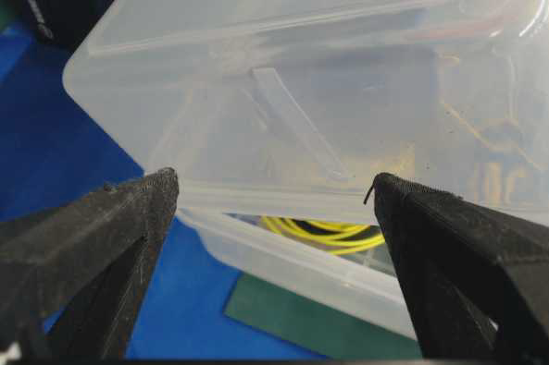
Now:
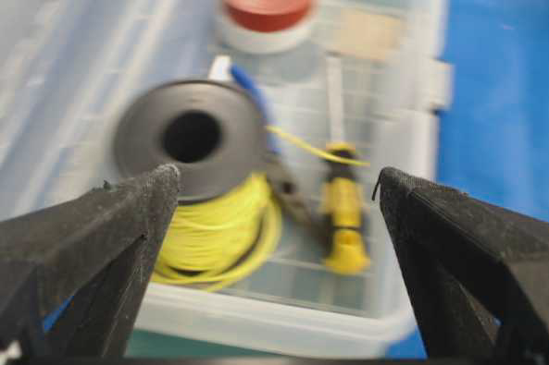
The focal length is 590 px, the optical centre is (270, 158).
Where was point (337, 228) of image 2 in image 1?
hidden
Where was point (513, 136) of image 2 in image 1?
out of view
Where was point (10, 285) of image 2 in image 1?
on the gripper
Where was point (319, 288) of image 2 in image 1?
hidden
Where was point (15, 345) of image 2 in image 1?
on the gripper
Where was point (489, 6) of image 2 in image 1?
out of view
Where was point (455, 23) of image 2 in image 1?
out of view
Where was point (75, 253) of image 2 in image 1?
on the gripper
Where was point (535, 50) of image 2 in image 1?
out of view
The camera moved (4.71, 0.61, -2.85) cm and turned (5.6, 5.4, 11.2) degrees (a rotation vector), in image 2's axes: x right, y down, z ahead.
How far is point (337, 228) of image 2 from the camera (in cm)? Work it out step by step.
Match in image 1: hidden, so can't triangulate
Estimated depth ≈ 34.4 cm
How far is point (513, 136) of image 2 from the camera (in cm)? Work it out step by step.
Match in image 1: out of view, so can't triangulate
Estimated depth ≈ 42.5 cm
